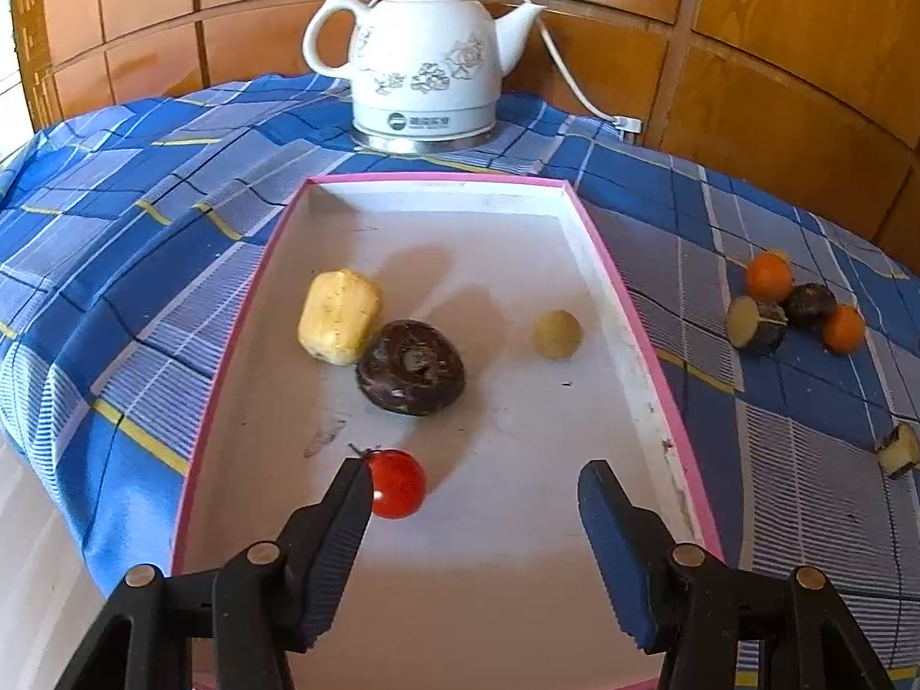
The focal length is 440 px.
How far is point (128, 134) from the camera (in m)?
0.46
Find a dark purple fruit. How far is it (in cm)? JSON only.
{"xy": [413, 367], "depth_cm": 17.7}
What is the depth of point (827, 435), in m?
0.21
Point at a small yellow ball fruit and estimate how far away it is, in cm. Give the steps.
Pixel: (557, 335)
Endpoints: (557, 310), (557, 360)
Apparent size = 360 - 310 = 50 px
Physical size: about 2.4 cm
Depth = focal length * physical size / apparent size = 440 * 2.4 / 50 = 21.1 cm
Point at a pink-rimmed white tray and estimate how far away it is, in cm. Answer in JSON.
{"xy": [626, 312], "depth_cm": 20.9}
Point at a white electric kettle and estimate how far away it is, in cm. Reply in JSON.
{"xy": [422, 59], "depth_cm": 31.8}
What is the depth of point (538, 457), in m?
0.18
